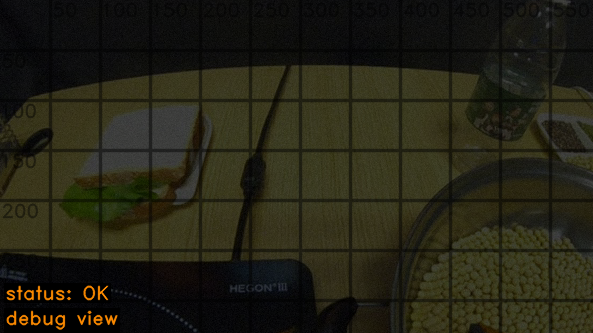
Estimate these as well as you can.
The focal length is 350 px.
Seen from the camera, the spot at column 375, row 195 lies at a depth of 12 in.
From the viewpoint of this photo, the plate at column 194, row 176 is 12 in away.
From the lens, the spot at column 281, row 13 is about 18 in away.
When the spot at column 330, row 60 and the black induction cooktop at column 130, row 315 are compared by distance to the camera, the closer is the black induction cooktop at column 130, row 315.
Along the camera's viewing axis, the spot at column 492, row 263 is 8 in out.
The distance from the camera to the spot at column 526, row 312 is 6 in.
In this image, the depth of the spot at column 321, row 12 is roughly 18 in.
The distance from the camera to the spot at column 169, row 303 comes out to 7 in.
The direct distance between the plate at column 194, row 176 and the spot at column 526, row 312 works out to 11 in.
